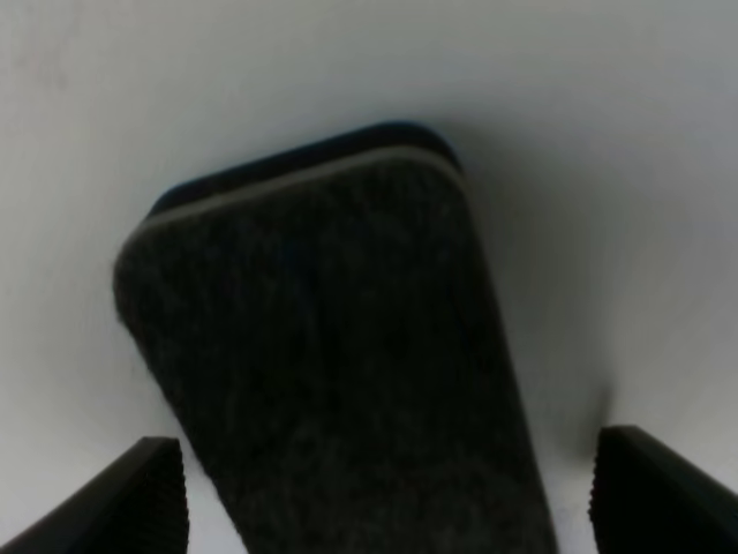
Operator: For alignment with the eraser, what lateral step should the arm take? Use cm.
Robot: 0.9 left
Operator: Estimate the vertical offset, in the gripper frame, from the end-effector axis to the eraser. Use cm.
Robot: 2.8 up
